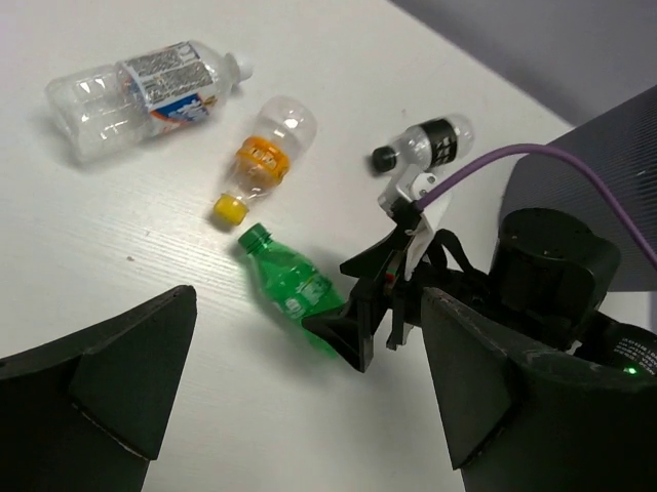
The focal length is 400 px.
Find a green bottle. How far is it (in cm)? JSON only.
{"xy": [291, 281], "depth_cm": 39.6}
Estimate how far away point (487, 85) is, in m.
0.656
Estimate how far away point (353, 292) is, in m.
0.298
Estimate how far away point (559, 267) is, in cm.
24.7
